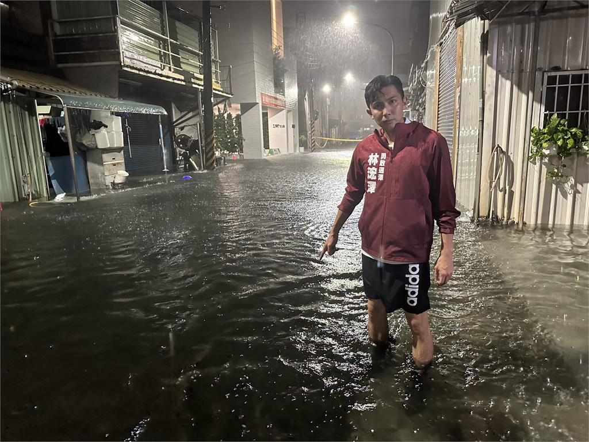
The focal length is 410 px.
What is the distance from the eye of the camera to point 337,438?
2396 mm

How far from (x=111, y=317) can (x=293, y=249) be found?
2939 millimetres

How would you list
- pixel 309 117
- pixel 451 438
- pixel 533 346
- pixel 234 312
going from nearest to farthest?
pixel 451 438, pixel 533 346, pixel 234 312, pixel 309 117

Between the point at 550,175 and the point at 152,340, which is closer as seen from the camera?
the point at 152,340

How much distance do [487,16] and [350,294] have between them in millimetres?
4931

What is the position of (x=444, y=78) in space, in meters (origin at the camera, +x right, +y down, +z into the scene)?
(3.97, -3.75, 10.70)

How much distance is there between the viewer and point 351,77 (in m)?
46.0

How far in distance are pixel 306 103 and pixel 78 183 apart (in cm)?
3741

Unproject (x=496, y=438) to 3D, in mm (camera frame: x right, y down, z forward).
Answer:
(1170, 1257, 2350)

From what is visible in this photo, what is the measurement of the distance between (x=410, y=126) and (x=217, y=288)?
10.1 feet

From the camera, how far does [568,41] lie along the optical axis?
19.8ft

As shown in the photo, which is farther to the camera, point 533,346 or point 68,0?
point 68,0

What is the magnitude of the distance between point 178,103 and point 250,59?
976 cm

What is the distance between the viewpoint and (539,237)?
6273mm

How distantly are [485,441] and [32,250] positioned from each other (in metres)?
6.82

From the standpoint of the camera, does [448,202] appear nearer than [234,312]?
Yes

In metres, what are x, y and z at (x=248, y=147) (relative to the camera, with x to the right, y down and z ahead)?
(-3.59, -5.76, 31.89)

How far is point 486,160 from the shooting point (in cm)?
693

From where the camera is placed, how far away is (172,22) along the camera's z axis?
18.2 m

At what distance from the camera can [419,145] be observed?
2.64 m

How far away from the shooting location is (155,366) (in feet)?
10.5

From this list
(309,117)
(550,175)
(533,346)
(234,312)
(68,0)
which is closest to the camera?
(533,346)

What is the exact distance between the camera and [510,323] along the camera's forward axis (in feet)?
12.2
